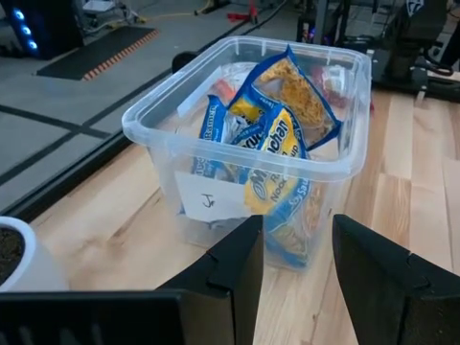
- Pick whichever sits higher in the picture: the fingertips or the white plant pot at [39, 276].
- The fingertips.
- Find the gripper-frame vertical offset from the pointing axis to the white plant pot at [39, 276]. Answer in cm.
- 9.9cm down.
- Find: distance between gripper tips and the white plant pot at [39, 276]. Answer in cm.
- 23.5cm.
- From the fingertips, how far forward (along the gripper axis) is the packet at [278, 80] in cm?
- 30.7cm.
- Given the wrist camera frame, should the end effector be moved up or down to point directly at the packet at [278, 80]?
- Up.
